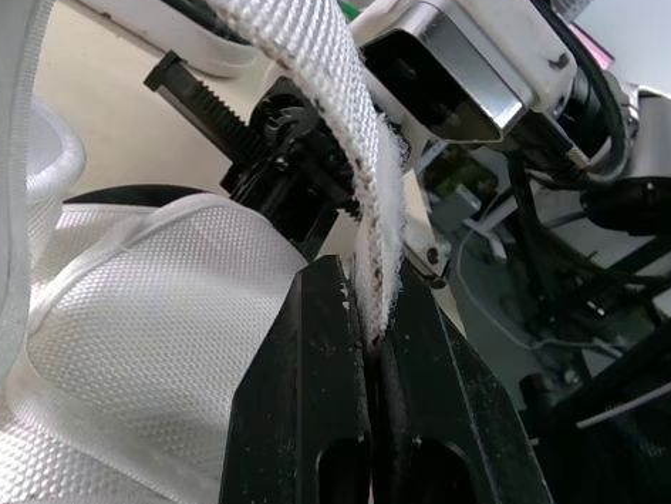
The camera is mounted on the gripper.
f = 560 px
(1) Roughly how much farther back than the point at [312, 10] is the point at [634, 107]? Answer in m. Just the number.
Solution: 0.237
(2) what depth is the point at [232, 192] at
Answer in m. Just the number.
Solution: 0.181
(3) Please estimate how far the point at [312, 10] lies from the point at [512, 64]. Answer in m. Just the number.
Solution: 0.089
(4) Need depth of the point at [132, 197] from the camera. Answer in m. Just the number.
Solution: 0.156
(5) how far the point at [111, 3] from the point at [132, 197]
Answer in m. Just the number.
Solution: 0.180
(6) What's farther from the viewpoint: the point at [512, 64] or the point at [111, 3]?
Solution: point at [111, 3]
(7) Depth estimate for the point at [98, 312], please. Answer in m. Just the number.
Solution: 0.107
